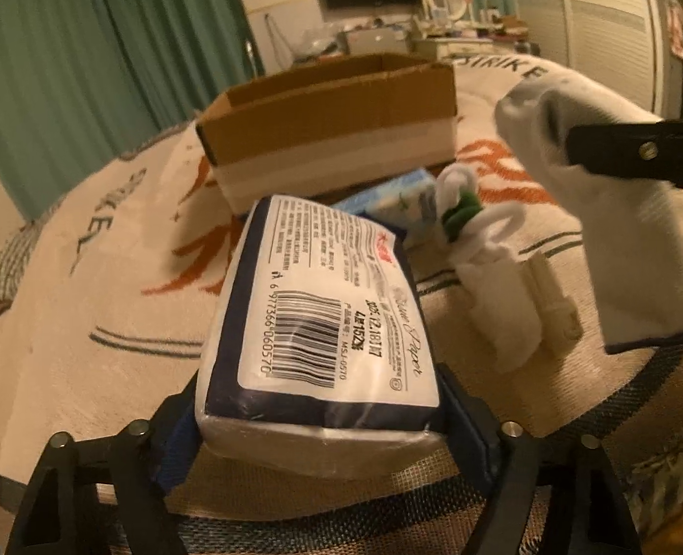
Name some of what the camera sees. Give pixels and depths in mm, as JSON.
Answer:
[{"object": "single tissue pack", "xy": [320, 328], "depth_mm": 88}, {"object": "blanket", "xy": [94, 261], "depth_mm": 263}]

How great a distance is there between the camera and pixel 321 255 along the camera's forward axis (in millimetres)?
110

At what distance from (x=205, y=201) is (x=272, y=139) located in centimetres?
16.9

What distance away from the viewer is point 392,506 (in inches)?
4.12

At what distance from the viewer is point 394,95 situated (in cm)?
19.9

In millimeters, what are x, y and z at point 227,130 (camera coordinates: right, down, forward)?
(-81, -107, 190)

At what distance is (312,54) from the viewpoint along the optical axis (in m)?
1.501

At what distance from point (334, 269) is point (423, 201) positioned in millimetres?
91

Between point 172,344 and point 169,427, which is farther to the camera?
point 172,344

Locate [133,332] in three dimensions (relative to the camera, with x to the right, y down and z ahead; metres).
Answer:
(-0.150, 0.040, 0.180)

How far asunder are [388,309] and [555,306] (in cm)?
9.3

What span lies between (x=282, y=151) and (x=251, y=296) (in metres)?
0.156

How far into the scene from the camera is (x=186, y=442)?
0.226 ft

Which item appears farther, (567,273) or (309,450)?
(567,273)

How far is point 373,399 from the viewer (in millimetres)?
79

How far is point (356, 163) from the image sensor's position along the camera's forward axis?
230mm

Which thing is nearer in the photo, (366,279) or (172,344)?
(366,279)

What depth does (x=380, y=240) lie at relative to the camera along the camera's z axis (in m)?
0.137
